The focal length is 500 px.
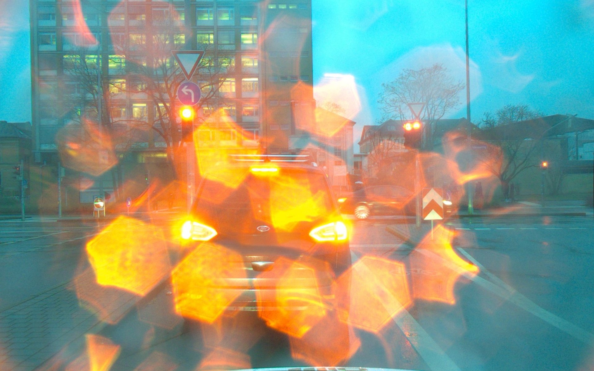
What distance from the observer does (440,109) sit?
15.3 metres

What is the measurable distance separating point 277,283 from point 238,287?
0.35 metres

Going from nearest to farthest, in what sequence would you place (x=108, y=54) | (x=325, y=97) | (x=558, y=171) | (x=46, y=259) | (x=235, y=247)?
(x=235, y=247)
(x=108, y=54)
(x=325, y=97)
(x=46, y=259)
(x=558, y=171)

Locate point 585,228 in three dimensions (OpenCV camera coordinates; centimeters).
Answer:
(863, 132, 1518)

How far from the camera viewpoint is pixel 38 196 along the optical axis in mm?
64743

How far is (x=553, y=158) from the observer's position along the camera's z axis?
148 feet

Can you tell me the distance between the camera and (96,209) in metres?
28.2

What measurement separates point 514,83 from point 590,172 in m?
51.0

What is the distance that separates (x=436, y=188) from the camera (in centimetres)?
1244

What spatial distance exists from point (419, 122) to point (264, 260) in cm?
876

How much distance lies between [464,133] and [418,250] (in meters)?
4.60

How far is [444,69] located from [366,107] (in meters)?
2.59

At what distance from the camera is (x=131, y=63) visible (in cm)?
1206

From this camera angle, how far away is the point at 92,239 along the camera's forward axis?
92.2 ft

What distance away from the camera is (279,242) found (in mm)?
4700

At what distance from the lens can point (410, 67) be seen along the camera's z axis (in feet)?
50.3

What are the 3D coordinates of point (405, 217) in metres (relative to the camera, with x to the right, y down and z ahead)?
(2.61, 0.84, 12.59)

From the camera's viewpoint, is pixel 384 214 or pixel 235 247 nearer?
pixel 235 247

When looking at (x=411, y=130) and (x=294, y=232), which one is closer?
(x=294, y=232)

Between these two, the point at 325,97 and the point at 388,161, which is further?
the point at 325,97

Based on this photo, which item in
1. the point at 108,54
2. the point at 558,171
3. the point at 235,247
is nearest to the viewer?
the point at 235,247

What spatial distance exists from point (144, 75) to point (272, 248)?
8.93 meters

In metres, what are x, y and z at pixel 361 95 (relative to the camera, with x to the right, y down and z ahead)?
(1.90, -2.63, 15.80)
